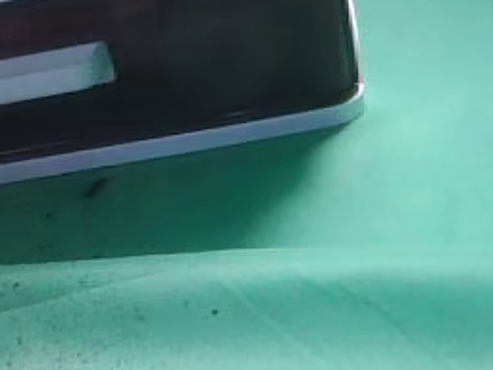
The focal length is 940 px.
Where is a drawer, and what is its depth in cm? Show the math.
Location: (235, 52)
Endpoints: (32, 0), (64, 171)
Size in the image = sqrt((64 - 32)^2 + (171 - 0)^2) = 174 px
Real size ≈ 9.0 cm
Distance = focal length * real size / size in the image = 940 * 9.0 / 174 = 48.6 cm
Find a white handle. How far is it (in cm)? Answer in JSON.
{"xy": [64, 72], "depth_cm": 45.4}
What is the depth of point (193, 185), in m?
0.476
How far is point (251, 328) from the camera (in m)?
0.378
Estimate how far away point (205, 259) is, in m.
0.421
